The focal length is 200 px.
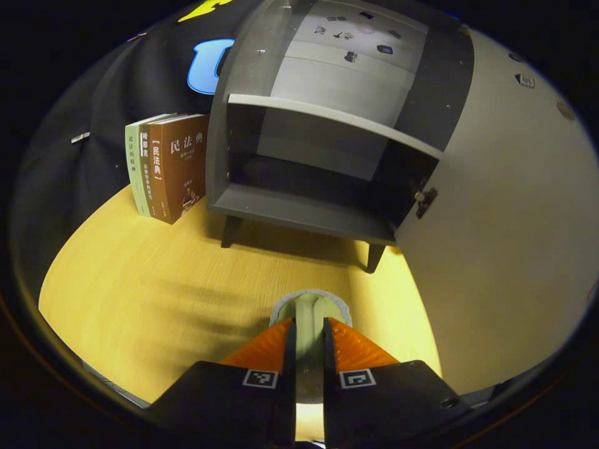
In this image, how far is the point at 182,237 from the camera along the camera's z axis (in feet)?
1.265

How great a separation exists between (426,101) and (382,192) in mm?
292

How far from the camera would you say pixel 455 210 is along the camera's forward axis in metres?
0.214

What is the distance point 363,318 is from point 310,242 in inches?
9.00

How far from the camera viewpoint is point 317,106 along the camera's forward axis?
0.718 feet

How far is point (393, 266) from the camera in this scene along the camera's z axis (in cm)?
46.0

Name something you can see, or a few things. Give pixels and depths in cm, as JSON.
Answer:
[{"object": "bench", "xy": [160, 299], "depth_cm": 25.9}, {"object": "cabinet", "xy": [311, 206], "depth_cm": 37.1}]

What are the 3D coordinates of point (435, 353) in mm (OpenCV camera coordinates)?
(278, 306, 255)

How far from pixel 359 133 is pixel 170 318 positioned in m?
0.635

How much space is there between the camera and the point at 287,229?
1.594ft

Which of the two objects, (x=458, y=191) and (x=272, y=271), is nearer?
(x=458, y=191)

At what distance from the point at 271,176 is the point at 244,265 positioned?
0.225 meters

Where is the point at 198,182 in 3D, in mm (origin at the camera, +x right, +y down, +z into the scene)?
(-275, -129, 480)

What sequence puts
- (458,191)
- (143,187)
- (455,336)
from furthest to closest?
(143,187)
(458,191)
(455,336)

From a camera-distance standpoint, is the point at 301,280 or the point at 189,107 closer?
the point at 301,280

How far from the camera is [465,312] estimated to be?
0.153 m

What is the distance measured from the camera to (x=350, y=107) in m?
0.443

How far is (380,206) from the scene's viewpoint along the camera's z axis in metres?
0.446
